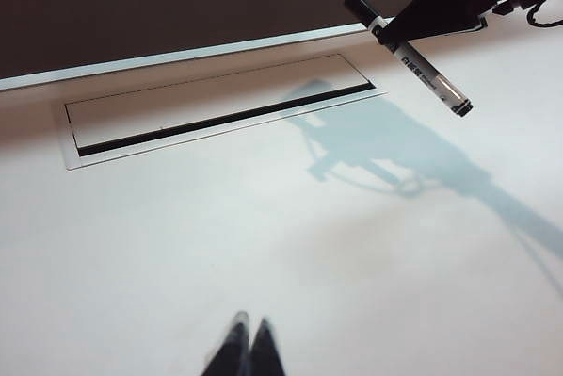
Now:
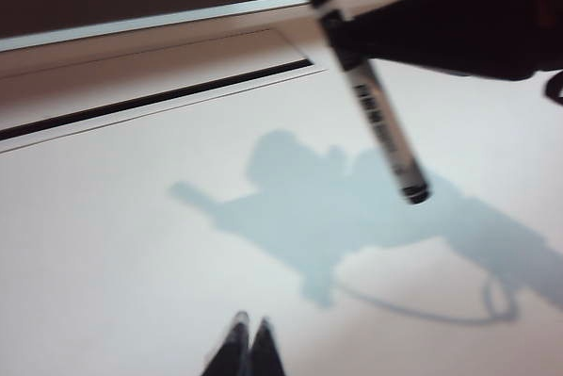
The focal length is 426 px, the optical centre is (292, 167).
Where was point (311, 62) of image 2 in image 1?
[374, 85]
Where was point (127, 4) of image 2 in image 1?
[223, 33]
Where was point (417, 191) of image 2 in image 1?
moved
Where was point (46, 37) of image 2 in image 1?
[158, 59]
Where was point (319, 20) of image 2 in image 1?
moved
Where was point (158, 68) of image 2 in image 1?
[247, 88]
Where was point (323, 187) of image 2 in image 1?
[386, 195]
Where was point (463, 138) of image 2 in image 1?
[512, 159]
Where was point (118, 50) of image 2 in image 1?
[214, 71]
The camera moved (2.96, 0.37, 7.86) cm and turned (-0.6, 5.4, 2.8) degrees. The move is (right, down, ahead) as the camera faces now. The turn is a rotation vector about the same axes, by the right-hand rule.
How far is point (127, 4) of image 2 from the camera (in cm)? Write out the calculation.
Match in image 1: (223, 33)
Lens distortion: small
Without the rotation = (223, 33) rotated by (0.6, -5.4, -2.8) degrees = (174, 30)
Disparity in x = 174 - 127 = 47 px
Pixels from centre = 174 - 292 = -118 px
Depth = (focal length * move right - pixels from centre * move ahead) / disparity = (426 * 2.96 - (-118) * 7.86) / 47 = (1260.96 - (-927.48)) / 47 = 2188.44 / 47 = 46.6 cm
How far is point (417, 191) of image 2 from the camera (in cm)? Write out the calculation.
Match in image 1: it moved, so can't triangulate
Depth by eye: about 22.0 cm
